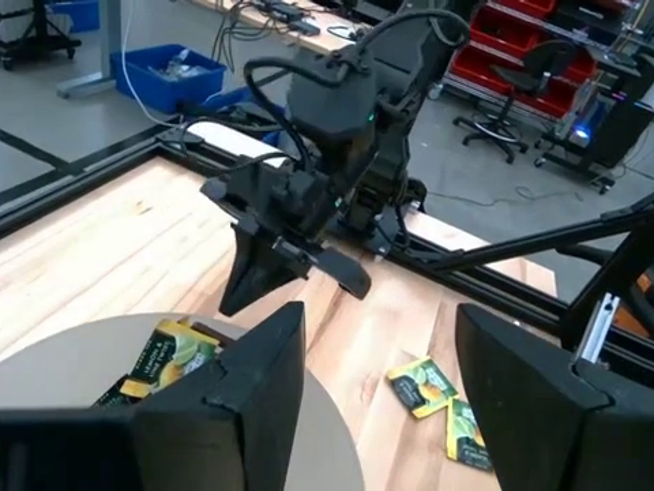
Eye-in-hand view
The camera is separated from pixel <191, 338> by 0.405 m.
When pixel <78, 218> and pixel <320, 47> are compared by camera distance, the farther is pixel <320, 47>.
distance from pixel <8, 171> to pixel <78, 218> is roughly 1.745 m
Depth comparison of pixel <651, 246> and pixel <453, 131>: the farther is pixel <453, 131>.
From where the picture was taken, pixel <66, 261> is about 0.540 m away.
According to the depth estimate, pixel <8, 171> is 1.961 m from the camera.
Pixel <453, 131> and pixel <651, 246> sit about 3.471 m from each other.
